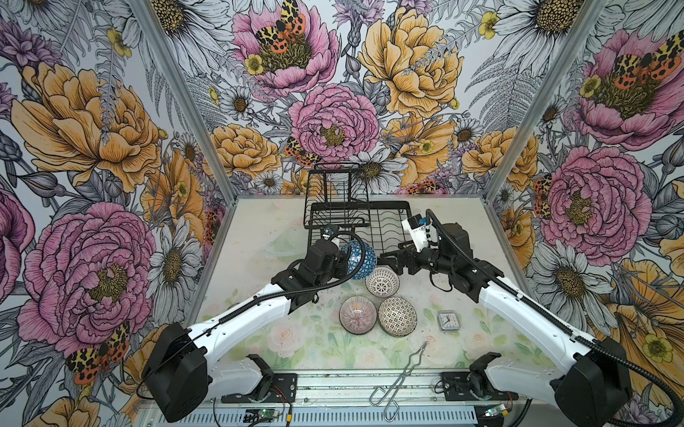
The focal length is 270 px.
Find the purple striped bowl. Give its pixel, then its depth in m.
(358, 315), 0.867 m
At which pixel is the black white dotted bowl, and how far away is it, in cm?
(397, 317), 85.8 cm
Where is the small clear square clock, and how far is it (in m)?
(448, 321), 0.858 m
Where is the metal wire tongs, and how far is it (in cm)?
(389, 392), 75.0 cm
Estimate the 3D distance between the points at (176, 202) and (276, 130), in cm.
42.8
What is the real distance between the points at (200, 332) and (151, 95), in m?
0.711
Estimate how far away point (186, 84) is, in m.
0.889
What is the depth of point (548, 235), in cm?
92.1
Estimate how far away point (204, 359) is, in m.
0.406
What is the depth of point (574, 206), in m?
0.812
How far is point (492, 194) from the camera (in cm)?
124.8
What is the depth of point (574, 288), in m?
0.813
